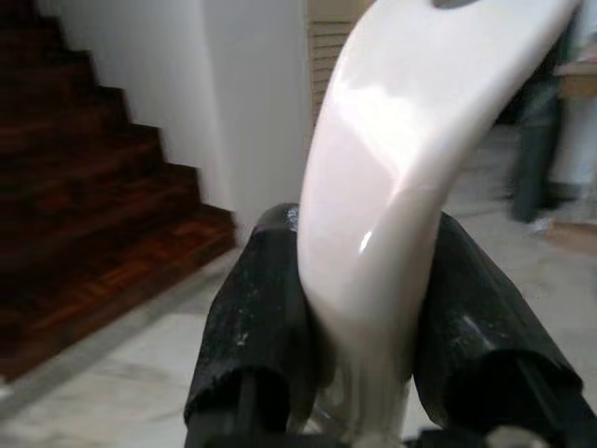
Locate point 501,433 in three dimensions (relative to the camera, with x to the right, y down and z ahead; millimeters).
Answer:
(44, 48, 83)

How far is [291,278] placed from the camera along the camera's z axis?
0.063 meters

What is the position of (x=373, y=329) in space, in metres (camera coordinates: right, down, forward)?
(0.012, 0.018, 0.060)

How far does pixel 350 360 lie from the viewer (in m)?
0.063

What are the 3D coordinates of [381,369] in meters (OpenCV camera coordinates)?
(0.014, 0.026, 0.064)

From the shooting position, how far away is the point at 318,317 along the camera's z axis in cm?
6.2

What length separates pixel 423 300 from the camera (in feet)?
0.203

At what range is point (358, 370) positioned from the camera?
0.064 m

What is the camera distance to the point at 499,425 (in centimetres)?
8.2

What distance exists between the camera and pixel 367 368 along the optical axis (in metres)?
0.063

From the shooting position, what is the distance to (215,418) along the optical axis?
85 mm

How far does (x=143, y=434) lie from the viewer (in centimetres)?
85.3
